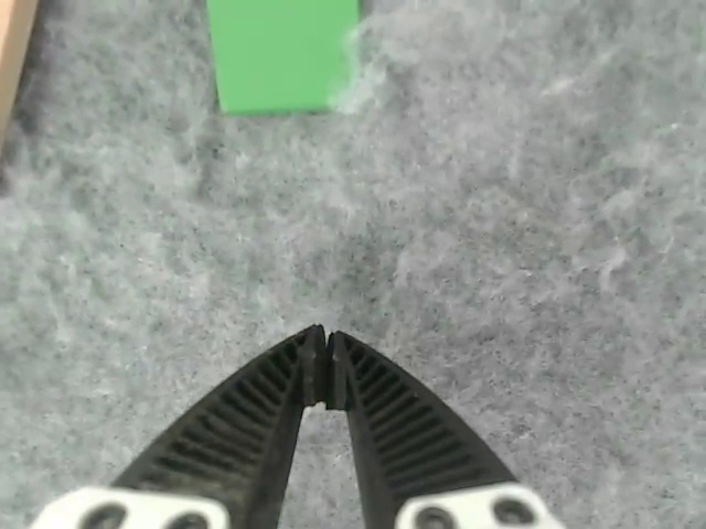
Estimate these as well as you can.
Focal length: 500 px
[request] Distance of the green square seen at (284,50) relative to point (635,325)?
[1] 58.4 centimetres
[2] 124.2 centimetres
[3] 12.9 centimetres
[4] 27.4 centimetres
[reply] [3] 12.9 centimetres
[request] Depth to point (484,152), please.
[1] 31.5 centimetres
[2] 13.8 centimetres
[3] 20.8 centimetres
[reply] [2] 13.8 centimetres
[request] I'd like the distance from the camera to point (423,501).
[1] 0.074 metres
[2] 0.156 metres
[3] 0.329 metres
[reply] [1] 0.074 metres
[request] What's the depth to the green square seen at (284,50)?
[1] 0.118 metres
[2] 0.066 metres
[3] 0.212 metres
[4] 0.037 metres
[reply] [1] 0.118 metres
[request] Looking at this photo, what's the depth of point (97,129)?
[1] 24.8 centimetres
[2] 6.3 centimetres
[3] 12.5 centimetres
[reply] [3] 12.5 centimetres
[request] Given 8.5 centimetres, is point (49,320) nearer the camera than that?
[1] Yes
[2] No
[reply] [2] No
